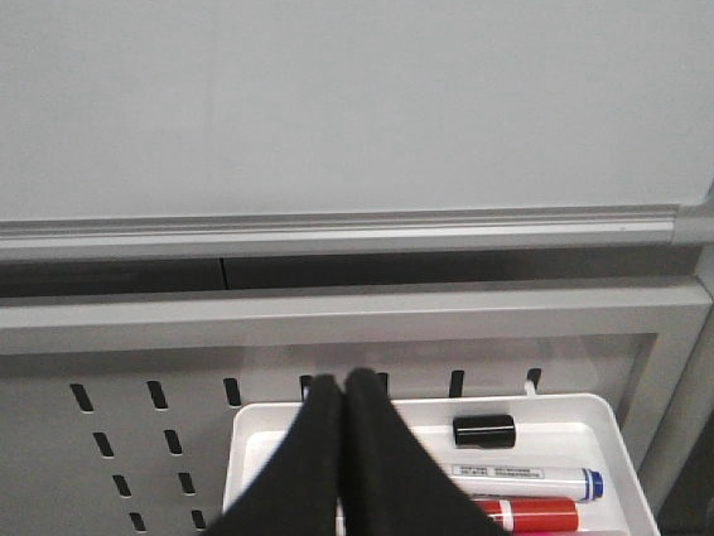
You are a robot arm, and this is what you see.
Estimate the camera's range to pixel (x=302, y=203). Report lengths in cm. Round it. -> 30 centimetres
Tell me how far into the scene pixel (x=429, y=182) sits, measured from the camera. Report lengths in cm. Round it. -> 30 centimetres
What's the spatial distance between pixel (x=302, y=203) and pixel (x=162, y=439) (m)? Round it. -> 0.18 metres
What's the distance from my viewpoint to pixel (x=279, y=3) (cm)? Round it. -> 23 centimetres
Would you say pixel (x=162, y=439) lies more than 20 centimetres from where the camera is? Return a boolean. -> true
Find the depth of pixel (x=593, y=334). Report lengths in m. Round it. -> 0.33 metres
